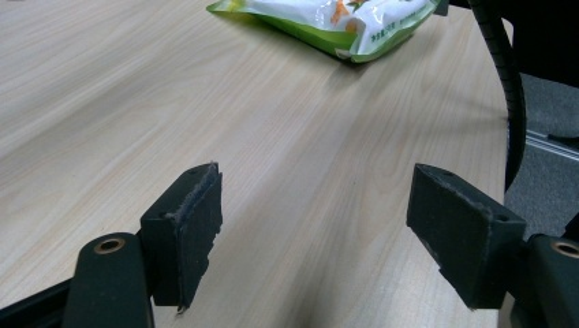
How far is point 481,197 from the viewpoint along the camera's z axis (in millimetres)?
77

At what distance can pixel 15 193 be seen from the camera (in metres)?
0.17

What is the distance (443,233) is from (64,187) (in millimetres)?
201

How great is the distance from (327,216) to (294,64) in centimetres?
15.4

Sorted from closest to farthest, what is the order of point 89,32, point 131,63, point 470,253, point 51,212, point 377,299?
point 470,253, point 377,299, point 51,212, point 131,63, point 89,32

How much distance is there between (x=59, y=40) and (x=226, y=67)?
16.5 cm

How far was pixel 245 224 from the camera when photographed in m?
0.17

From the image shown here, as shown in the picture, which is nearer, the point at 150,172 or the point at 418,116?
the point at 150,172

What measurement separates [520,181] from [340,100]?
3.601ft

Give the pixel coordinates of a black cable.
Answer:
(510,82)

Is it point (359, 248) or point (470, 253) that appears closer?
point (470, 253)

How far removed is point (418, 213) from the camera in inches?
3.76

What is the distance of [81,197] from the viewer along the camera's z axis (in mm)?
172

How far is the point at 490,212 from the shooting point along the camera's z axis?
0.07 m

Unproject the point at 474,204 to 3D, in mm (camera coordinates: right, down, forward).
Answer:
(46, 10, 73)

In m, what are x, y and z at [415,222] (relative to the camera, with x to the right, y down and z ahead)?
(0.042, 0.019, 0.097)

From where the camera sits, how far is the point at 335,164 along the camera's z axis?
19.6 cm

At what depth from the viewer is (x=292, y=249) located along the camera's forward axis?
0.16 m
